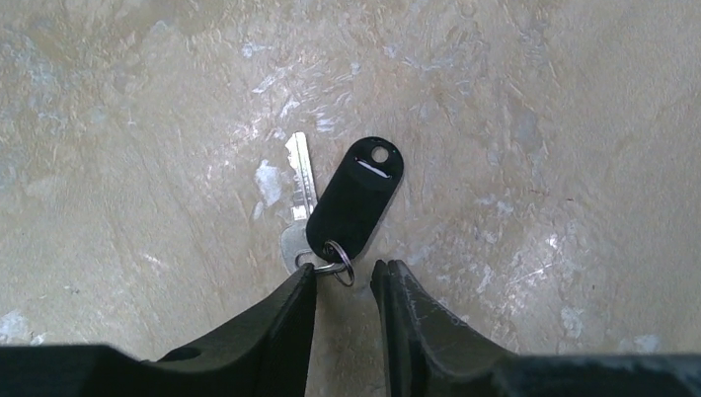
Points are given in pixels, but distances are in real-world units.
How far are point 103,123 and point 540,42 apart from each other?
6.69 inches

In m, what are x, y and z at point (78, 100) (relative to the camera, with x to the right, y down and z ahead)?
(-0.103, -0.037, 0.166)

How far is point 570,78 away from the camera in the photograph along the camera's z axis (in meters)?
0.157

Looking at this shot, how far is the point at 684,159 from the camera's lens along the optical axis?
152 millimetres

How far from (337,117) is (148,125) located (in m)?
0.071

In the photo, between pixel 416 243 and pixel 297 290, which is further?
pixel 416 243

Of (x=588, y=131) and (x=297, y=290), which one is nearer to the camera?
(x=297, y=290)

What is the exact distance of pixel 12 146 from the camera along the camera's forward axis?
16.5cm

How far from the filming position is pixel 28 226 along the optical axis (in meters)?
0.162

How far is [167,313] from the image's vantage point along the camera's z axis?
15.6 centimetres

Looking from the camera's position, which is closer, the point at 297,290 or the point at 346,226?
the point at 297,290

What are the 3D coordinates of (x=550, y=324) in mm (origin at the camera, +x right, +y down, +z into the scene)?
(72, 46, 149)

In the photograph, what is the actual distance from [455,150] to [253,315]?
0.096 meters

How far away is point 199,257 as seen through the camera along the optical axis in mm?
158

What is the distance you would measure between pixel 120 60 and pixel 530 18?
159 millimetres

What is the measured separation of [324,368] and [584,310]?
9.7cm

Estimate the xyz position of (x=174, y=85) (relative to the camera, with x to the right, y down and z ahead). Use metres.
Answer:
(-0.067, -0.043, 0.164)

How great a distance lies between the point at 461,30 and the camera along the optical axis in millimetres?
161

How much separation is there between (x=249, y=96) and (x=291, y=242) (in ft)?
0.189

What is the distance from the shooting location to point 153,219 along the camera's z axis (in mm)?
160

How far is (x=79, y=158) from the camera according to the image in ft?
0.536
